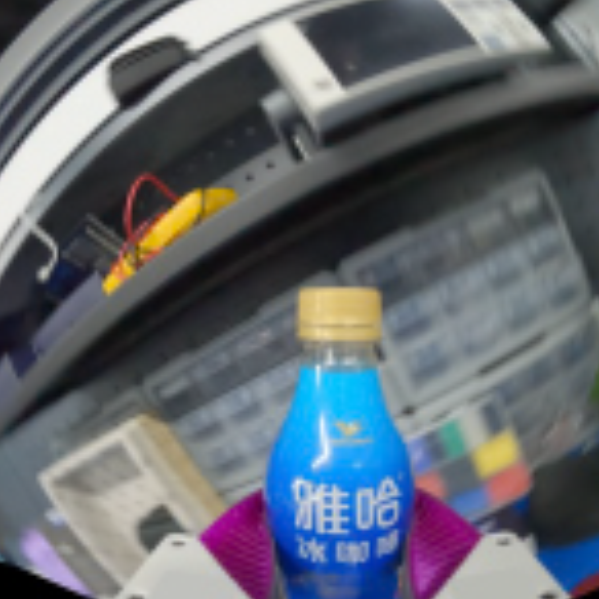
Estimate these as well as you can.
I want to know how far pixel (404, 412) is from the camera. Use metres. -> About 0.39 meters.
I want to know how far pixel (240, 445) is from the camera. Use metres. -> About 0.42 meters.
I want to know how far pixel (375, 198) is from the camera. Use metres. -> About 0.51 meters.
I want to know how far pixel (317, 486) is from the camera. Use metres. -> About 0.09 meters.
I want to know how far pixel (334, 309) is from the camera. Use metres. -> About 0.11 meters.
